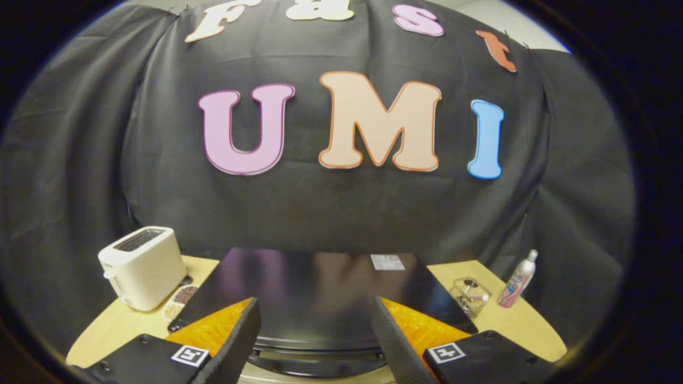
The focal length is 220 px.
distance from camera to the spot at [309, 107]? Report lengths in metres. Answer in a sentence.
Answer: From where the picture was taken, the spot at [309, 107] is about 0.555 metres away.
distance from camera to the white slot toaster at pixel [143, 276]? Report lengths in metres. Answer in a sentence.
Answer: From where the picture was taken, the white slot toaster at pixel [143, 276] is about 0.279 metres away.
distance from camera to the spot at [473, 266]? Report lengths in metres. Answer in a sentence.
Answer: From where the picture was taken, the spot at [473, 266] is about 0.652 metres away.
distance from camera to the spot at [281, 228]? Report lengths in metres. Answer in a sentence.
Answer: From where the picture was taken, the spot at [281, 228] is about 0.637 metres away.
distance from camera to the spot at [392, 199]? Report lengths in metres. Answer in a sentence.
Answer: From where the picture was taken, the spot at [392, 199] is about 0.647 metres away.
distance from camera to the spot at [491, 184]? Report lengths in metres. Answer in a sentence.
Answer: From where the picture was taken, the spot at [491, 184] is about 0.678 metres away.
